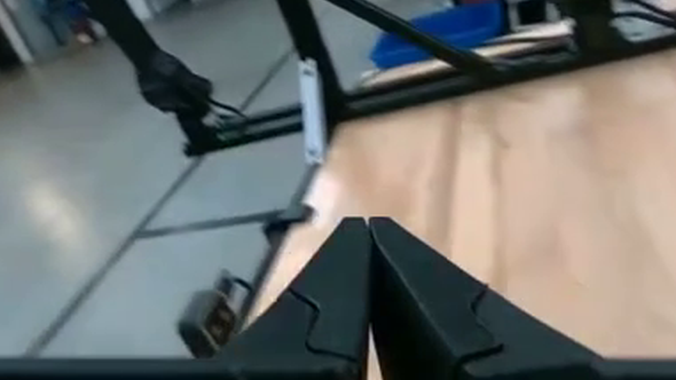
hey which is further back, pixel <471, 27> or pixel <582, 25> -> pixel <471, 27>
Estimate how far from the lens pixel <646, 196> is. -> about 50.1 centimeters
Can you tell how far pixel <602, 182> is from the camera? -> about 53.8 centimeters
